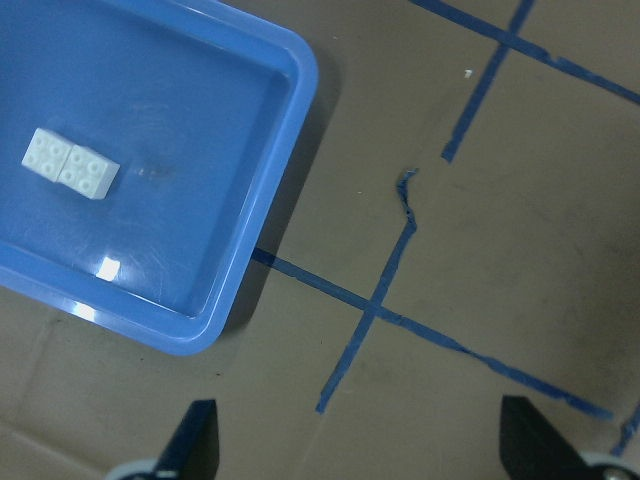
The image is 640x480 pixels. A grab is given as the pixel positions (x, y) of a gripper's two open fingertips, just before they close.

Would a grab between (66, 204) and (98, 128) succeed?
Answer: Yes

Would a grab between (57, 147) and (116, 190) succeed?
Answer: No

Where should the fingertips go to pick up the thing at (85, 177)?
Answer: [[59, 192], [84, 131]]

